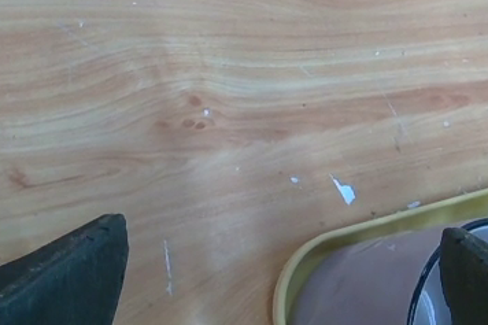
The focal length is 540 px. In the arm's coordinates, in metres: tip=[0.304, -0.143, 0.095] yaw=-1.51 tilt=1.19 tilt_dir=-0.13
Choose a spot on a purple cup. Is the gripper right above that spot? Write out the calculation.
Purple cup: pixel (368, 324)
Spot straight below the gripper: (196, 261)
Offset right in the image ≈ 0.043 m
Offset up in the image ≈ -0.024 m
Image right, in the arm's axes = (cos(yaw), sin(yaw)) = (cos(-1.51), sin(-1.51)) = (0.061, -0.998)
Image up, in the arm's axes = (-sin(yaw), cos(yaw)) = (0.998, 0.061)
Move = offset right × image right + offset up × image up = 0.043 × (0.061, -0.998) + (-0.024) × (0.998, 0.061) = (-0.021, -0.044) m
New position = tip + move = (0.304, -0.143) + (-0.021, -0.044) = (0.283, -0.187) m
Distance to move = √((-0.021)² + (-0.044)²) = 0.049 m
Lined up (within 0.02 m)? 0.049 ≥ 0.02, so no
